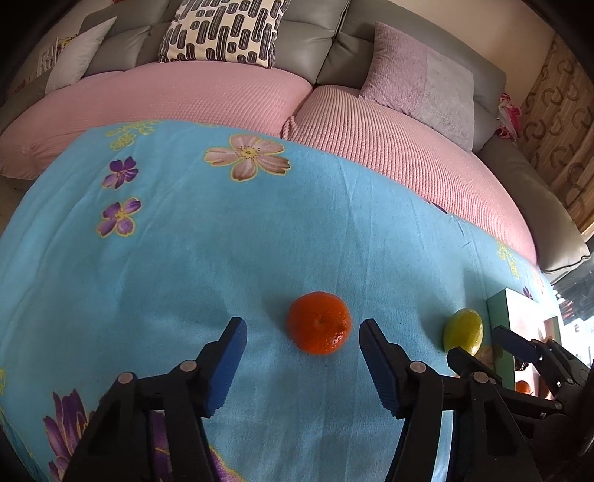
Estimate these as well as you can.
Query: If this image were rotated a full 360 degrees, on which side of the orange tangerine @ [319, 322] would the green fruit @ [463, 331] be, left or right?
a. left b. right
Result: b. right
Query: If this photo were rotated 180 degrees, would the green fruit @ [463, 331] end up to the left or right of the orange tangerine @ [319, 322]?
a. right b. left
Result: b. left
